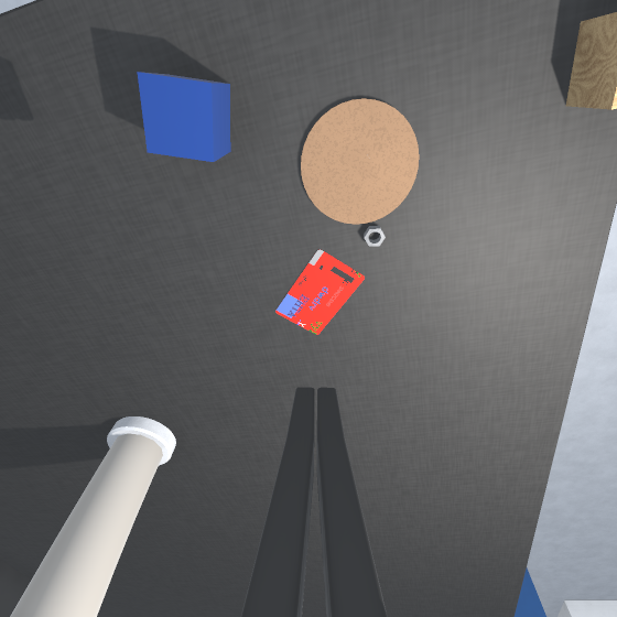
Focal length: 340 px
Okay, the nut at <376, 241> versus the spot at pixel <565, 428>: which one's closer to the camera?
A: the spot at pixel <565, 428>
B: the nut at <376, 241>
B
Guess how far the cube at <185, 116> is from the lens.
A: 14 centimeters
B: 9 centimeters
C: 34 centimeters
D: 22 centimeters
D
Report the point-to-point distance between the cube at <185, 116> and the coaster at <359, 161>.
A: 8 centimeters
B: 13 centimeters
B
